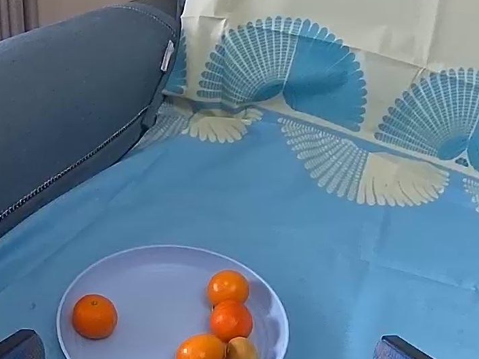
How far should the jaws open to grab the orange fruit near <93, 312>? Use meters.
About 0.038 m.
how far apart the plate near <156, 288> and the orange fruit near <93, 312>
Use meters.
About 0.079 m.
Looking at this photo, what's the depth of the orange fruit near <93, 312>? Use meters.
About 0.406 m.
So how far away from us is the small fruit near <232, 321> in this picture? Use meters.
About 0.414 m.
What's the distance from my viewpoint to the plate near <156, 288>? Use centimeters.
About 46.9 cm.
